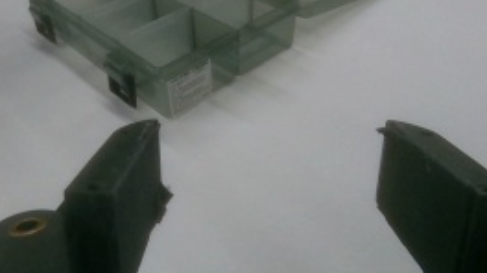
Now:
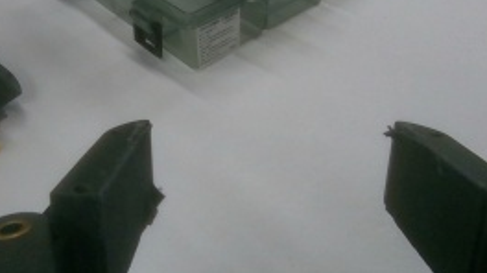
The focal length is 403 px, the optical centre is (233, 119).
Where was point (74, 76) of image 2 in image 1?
[50, 128]
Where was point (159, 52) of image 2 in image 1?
[133, 102]
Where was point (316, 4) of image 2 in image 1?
[288, 48]
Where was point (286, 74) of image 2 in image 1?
[258, 121]
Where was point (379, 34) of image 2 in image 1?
[348, 76]
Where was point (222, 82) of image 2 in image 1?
[195, 130]
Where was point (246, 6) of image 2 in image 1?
[216, 56]
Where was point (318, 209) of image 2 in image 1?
[287, 261]
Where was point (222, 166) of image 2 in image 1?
[193, 219]
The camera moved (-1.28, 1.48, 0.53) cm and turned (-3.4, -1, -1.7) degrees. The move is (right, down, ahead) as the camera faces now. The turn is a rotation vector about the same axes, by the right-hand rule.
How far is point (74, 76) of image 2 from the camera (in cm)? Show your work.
Match in image 1: (50, 128)
Lens distortion: small
Without the rotation = (50, 128) rotated by (3.4, 1, 1.7) degrees = (58, 99)
Shift in y = 99 − 76 = 23 px
Pixels from centre = 99 − 119 = -20 px
Depth = (focal length × move down − pixels from centre × move ahead) ÷ shift = (403 × 1.48 − (-20) × 0.53) ÷ 23 = (596.44 − (-10.6)) ÷ 23 = 607.04 ÷ 23 = 26.4 cm
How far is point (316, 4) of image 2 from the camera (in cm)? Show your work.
Match in image 1: (288, 48)
Lens distortion: small
Without the rotation = (288, 48) rotated by (3.4, 1, 1.7) degrees = (298, 25)
Shift in y = 25 − 4 = 21 px
Pixels from centre = 25 − 119 = -94 px
Depth = (focal length × move down − pixels from centre × move ahead) ÷ shift = (403 × 1.48 − (-94) × 0.53) ÷ 21 = (596.44 − (-49.82)) ÷ 21 = 646.26 ÷ 21 = 30.8 cm
